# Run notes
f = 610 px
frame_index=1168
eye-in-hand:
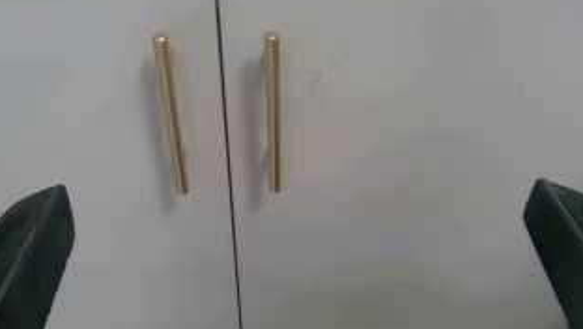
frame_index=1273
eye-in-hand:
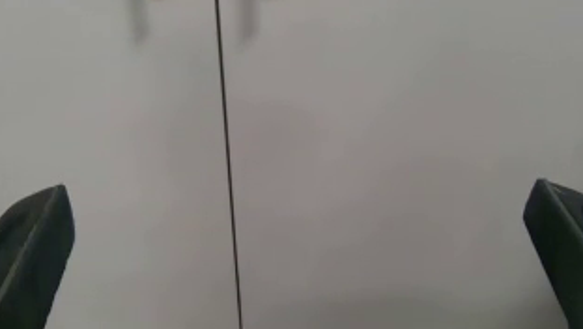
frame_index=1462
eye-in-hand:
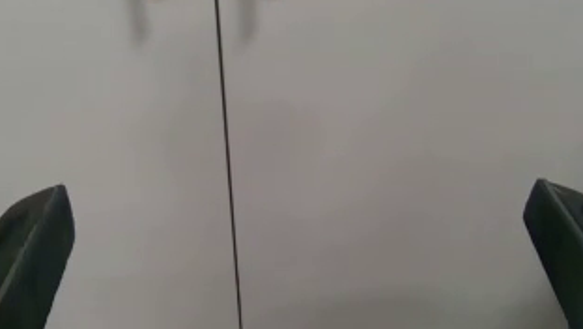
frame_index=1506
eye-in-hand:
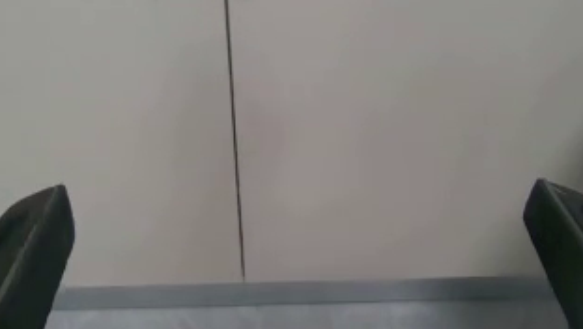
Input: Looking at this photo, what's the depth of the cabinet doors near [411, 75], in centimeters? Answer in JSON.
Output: {"estimate_cm": 63.8}
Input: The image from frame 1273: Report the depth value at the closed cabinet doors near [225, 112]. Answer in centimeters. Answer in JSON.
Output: {"estimate_cm": 51.1}
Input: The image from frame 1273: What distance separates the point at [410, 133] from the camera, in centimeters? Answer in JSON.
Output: {"estimate_cm": 53.6}
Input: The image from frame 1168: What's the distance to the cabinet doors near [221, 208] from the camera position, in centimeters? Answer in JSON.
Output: {"estimate_cm": 56.5}
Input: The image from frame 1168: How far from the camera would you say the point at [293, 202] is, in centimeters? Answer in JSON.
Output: {"estimate_cm": 56.8}
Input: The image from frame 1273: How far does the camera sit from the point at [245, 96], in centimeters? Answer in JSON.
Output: {"estimate_cm": 49.8}
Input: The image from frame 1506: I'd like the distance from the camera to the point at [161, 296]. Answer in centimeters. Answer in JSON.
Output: {"estimate_cm": 88.4}
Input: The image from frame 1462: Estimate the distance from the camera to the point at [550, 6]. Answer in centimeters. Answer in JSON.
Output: {"estimate_cm": 47.5}
